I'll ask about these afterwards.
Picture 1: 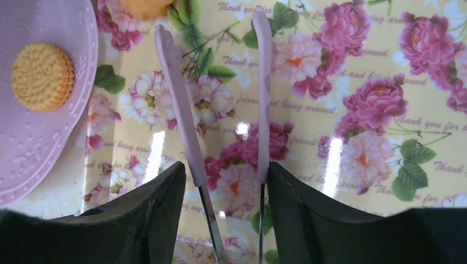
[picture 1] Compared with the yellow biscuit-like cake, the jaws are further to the right in the image.
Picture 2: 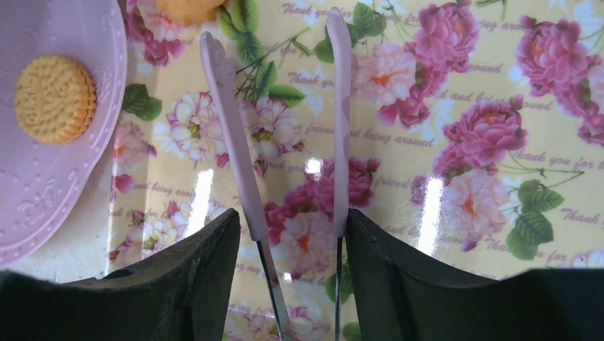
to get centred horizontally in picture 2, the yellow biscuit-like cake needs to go right.
